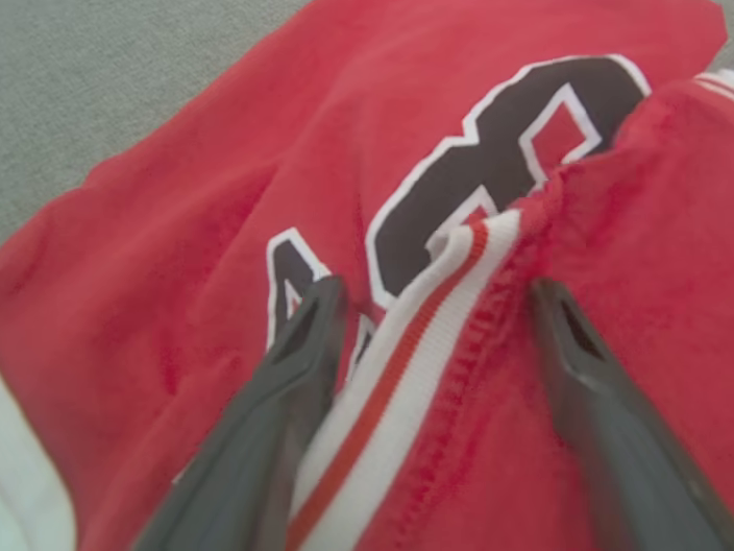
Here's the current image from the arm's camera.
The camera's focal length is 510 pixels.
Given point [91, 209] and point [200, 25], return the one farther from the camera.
point [200, 25]
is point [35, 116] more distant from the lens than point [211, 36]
nope
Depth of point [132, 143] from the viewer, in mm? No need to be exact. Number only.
177
